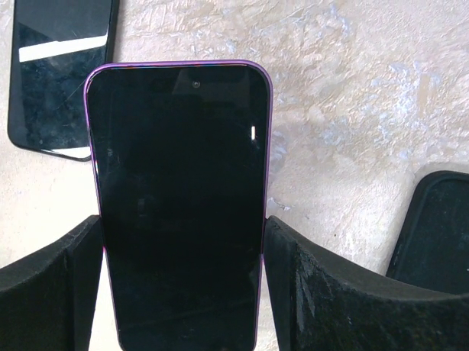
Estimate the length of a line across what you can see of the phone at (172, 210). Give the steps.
True size ~ 6.9 cm
Endpoints: (99, 210), (264, 210)
Size in the image = 264 - 99 = 165 px
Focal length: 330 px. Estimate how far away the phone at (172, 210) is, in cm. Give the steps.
Depth = focal length * true size / size in the image = 330 * 6.9 / 165 = 13.8 cm
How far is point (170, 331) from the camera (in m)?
0.16
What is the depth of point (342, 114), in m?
0.19
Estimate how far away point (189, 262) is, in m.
0.15
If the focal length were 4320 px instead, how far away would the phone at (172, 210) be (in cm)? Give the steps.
Depth = focal length * true size / size in the image = 4320 * 6.9 / 165 = 180.7 cm
